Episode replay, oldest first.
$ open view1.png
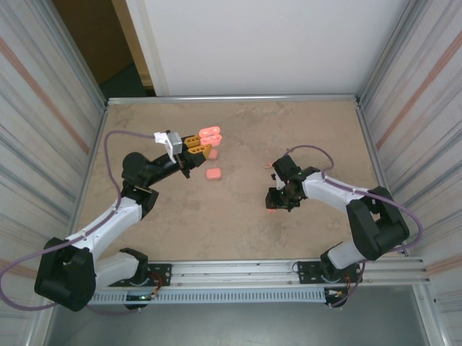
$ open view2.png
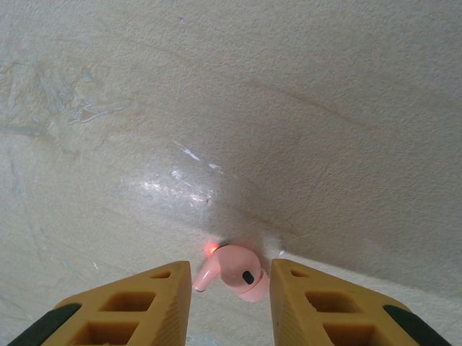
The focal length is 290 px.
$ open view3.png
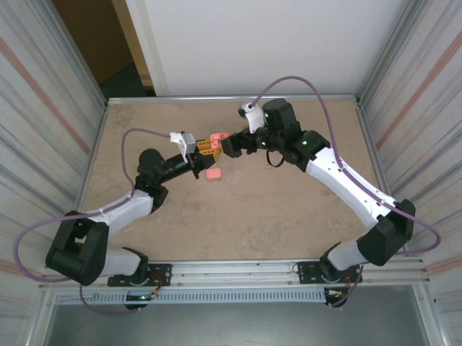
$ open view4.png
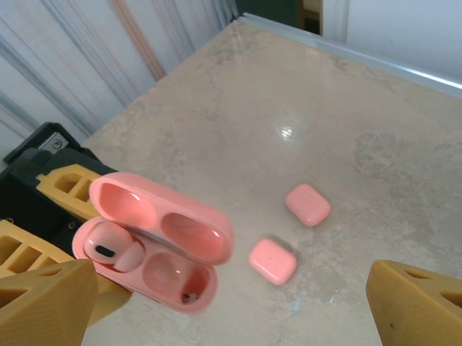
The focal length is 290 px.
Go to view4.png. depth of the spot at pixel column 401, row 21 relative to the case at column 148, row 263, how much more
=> Around 414 millimeters.
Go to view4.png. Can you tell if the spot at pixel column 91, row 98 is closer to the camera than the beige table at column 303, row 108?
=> No.
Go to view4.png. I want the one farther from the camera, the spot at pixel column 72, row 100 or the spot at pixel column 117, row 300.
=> The spot at pixel column 72, row 100.
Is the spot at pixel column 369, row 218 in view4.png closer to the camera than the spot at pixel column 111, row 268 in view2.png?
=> No.
